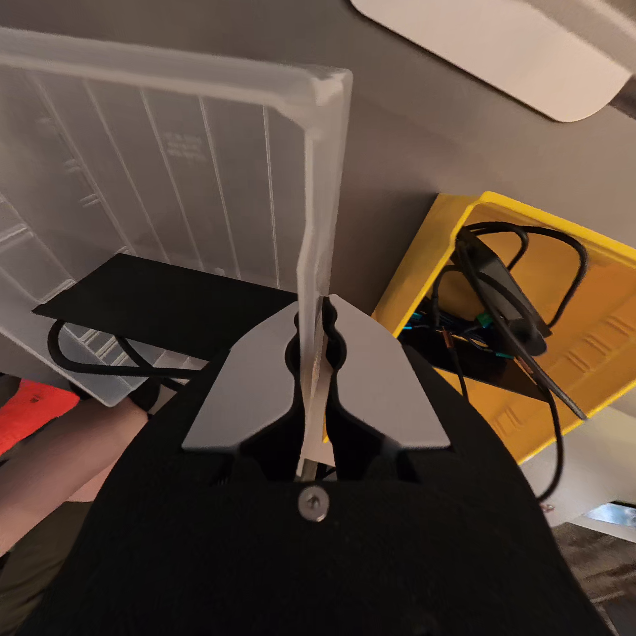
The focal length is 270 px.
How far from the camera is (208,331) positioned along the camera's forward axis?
0.181m

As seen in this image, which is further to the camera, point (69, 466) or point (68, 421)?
point (68, 421)

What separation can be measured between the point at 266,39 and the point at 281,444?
279mm

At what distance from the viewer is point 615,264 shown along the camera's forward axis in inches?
9.67

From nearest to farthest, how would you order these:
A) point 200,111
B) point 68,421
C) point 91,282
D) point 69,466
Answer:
point 200,111 < point 91,282 < point 69,466 < point 68,421

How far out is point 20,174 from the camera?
6.26 inches

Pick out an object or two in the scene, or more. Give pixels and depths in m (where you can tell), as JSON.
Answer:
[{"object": "cable", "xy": [103, 368]}, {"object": "yellow bin", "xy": [602, 309], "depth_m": 0.255}, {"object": "black divider sheet", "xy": [165, 302], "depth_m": 0.195}]

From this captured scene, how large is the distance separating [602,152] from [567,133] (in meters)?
0.036

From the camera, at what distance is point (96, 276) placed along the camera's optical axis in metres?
0.206

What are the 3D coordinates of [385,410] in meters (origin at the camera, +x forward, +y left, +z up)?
(0.073, -0.018, -0.025)

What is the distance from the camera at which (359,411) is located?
7.2cm

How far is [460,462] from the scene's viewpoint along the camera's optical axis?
0.199ft

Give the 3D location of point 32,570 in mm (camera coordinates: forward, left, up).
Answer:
(367, 393, -347)

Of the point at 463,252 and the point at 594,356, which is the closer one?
the point at 463,252

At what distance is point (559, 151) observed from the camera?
0.748 ft

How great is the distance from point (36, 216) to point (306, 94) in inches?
8.28

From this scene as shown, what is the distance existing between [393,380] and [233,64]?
11.2 cm

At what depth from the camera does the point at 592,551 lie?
2.194 m
